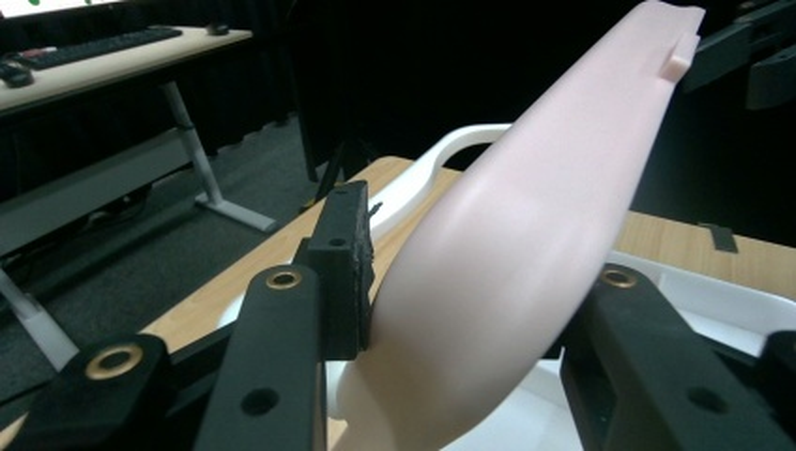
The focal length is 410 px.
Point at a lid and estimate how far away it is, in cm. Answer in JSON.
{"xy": [526, 209], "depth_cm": 7.4}
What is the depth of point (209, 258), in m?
1.570
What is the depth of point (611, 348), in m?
0.065
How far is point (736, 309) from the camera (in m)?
0.352
